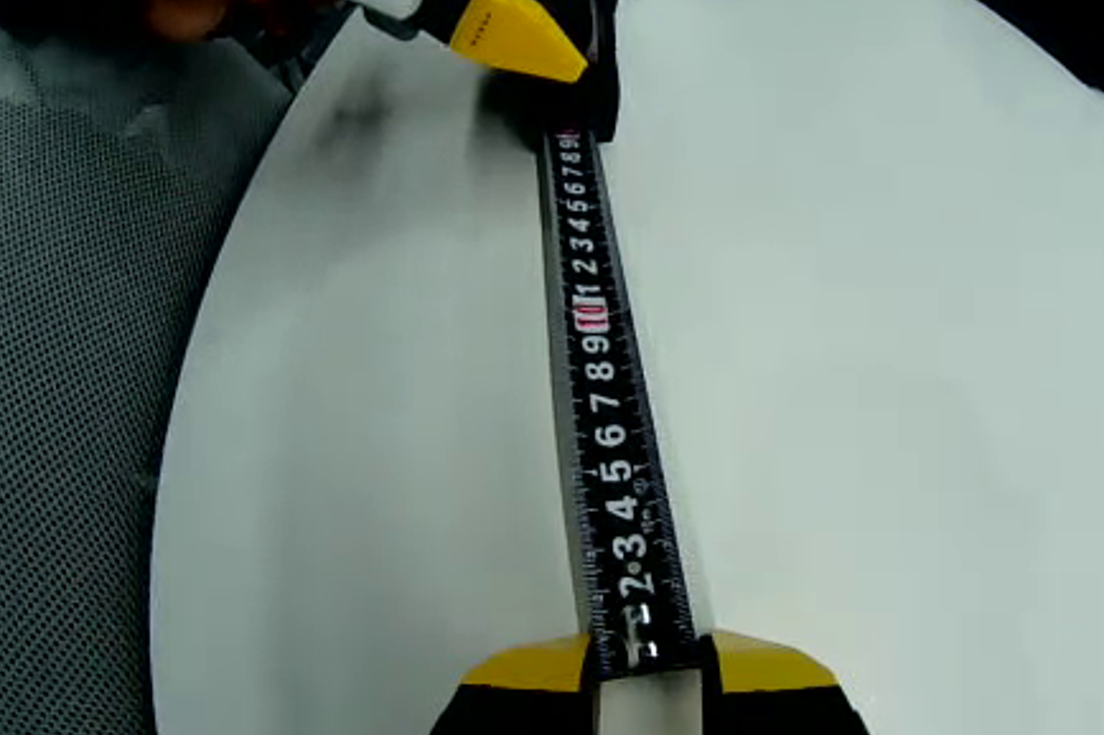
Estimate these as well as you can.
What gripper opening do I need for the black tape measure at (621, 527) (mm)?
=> 24 mm
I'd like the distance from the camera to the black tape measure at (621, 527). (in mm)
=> 127 mm
